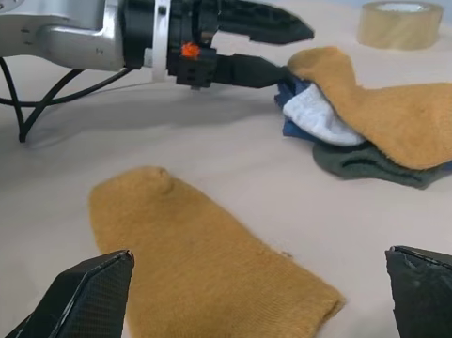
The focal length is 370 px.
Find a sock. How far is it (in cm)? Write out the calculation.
Position in the image: (225, 314)
Edge pixels: (130, 329), (316, 277)
Span in the image = √((316 − 130)² + (329 − 277)²) = 193 px
Physical span ≈ 8.6 cm
Depth = focal length × physical span ÷ span in the image = 370 × 8.6 ÷ 193 = 16.5 cm
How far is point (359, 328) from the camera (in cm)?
15.7
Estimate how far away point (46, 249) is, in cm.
20.8
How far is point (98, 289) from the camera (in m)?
0.078
